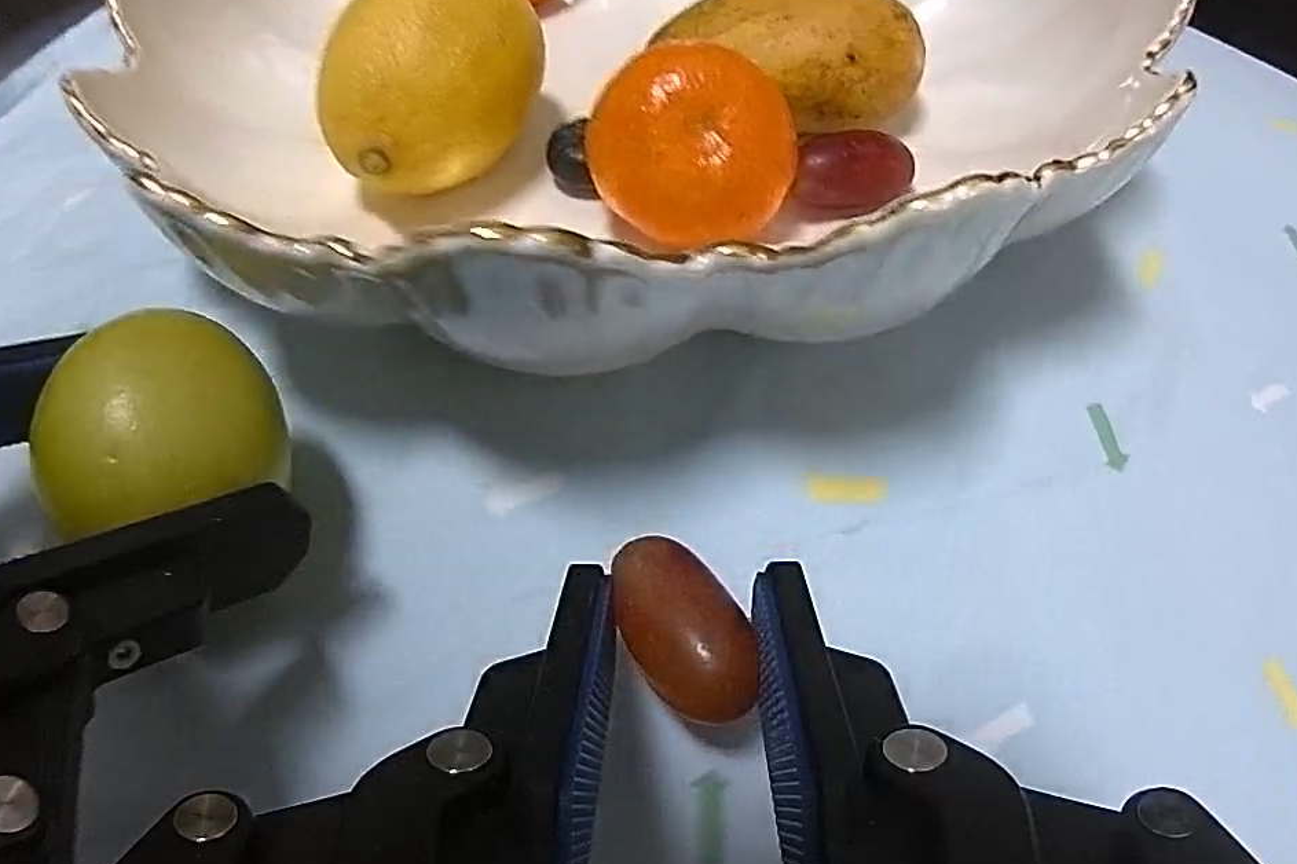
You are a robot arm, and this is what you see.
**Question:** Which way does the red grape have to go in the picture to reach the small red fruit at column 687, row 648? Up or down?
**Answer:** down

**Question:** For the small red fruit at column 687, row 648 to reach the red grape, which depth direction relative to the camera is needed: farther or closer?
**Answer:** farther

**Question:** Is the small red fruit at column 687, row 648 narrow enough to fit between gripper fingers opened all the way to 4 centimeters?
**Answer:** yes

**Question:** which direction does the red grape have to move sideways to be centered in the pic?
**Answer:** left

